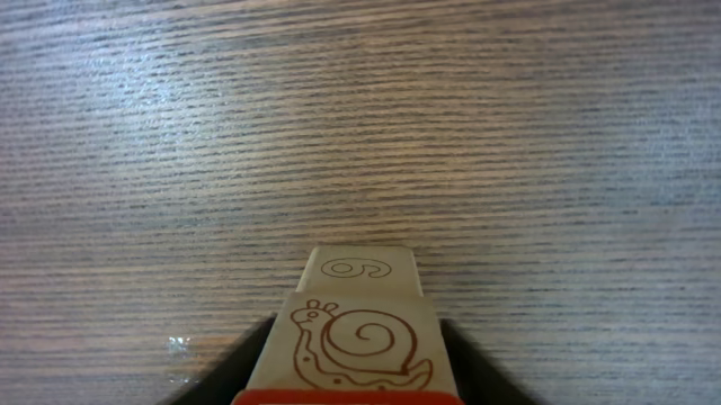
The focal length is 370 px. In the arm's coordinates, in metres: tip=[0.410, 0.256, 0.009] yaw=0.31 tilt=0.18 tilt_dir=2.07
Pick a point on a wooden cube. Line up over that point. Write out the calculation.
Wooden cube: pixel (363, 270)
Where the gripper would land: (359, 295)
Offset right in the picture: about 0.001 m
Offset up in the picture: about 0.017 m
Picture right, in the arm's axes = (cos(yaw), sin(yaw)) = (cos(0.31), sin(0.31)) = (0.952, 0.305)
Picture up, in the arm's axes = (-sin(yaw), cos(yaw)) = (-0.305, 0.952)
Move = offset right * picture right + offset up * picture up = 0.001 * (0.952, 0.305) + 0.017 * (-0.305, 0.952) = (-0.004, 0.016) m
Goal = tip + move = (0.410, 0.256) + (-0.004, 0.016) = (0.406, 0.272) m
Length of the move = sqrt((-0.004)^2 + 0.016^2) = 0.016 m
Already lined up (within 0.02 m)? 0.016 < 0.02, so yes
